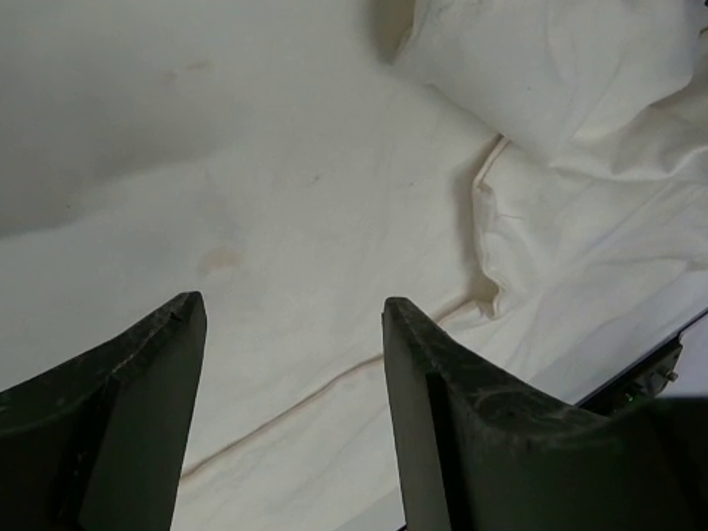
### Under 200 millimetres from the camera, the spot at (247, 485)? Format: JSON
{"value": false}

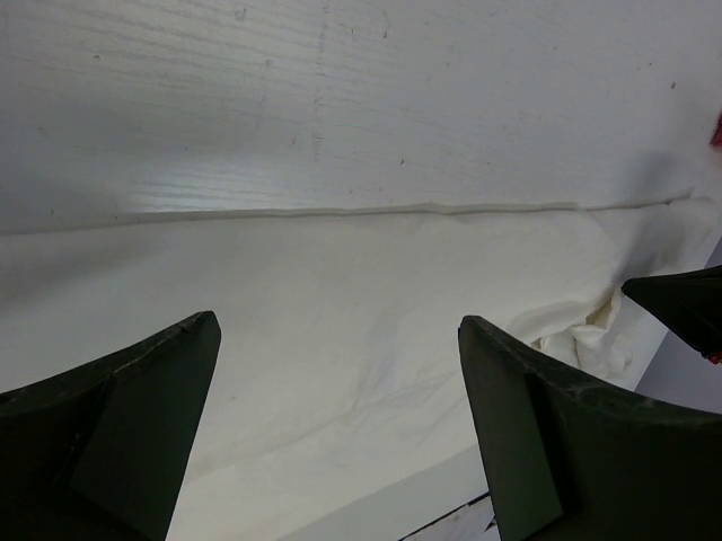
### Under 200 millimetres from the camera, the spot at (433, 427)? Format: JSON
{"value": false}

